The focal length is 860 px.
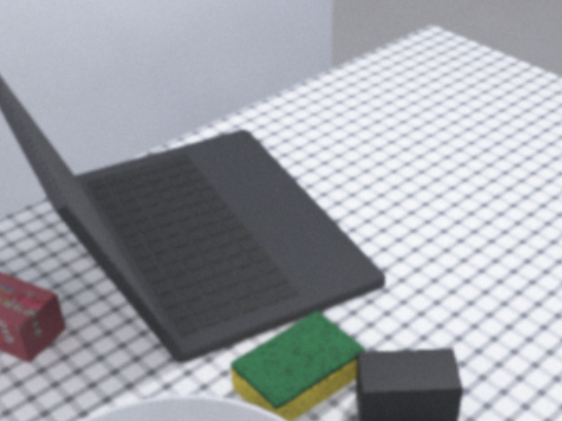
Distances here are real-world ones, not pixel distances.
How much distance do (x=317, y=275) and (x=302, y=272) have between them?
0.048 ft

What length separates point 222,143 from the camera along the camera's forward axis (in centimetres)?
97.0

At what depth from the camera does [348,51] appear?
259.4cm

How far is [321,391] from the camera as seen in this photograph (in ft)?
2.18

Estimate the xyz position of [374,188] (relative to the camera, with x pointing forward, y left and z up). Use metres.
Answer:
(0.911, -0.100, 0.023)

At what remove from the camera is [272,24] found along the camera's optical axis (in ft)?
4.36

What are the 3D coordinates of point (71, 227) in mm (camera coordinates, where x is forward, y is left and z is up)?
(592, 142, -12)

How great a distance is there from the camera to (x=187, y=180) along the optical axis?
2.994 feet

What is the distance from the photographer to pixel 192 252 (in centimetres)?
81.3

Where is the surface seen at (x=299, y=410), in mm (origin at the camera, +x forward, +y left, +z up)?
(656, -14, -154)

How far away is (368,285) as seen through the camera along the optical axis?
2.524 feet

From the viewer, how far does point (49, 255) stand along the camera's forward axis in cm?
83.6

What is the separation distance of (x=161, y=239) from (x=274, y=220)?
4.36 inches

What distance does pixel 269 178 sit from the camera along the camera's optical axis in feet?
2.99
